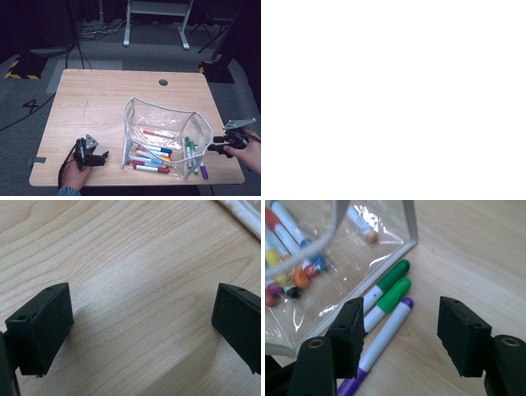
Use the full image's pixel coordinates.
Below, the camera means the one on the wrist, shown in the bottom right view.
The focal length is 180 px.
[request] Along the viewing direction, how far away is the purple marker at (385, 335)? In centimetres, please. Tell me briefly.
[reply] The purple marker at (385, 335) appears at a camera distance of 18.8 centimetres.
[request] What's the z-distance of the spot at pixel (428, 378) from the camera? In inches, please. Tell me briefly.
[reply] The distance from the camera to the spot at pixel (428, 378) is 7.3 inches.
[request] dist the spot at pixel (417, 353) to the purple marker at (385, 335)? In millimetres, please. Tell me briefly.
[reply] The spot at pixel (417, 353) and the purple marker at (385, 335) are 40 millimetres apart.
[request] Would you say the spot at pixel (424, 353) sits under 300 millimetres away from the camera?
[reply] yes
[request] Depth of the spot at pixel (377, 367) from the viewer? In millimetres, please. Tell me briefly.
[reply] The spot at pixel (377, 367) lies at roughly 191 millimetres from the camera.
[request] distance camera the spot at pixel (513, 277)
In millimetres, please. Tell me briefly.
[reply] Looking through the camera, the spot at pixel (513, 277) is about 209 millimetres away.
